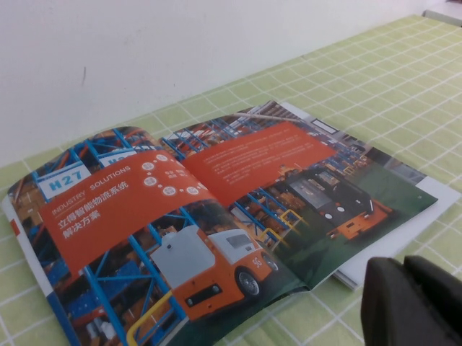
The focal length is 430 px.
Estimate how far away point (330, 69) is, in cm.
87.2
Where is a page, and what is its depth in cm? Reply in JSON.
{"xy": [138, 259], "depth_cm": 39.9}
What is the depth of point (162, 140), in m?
0.600
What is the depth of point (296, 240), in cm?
45.9
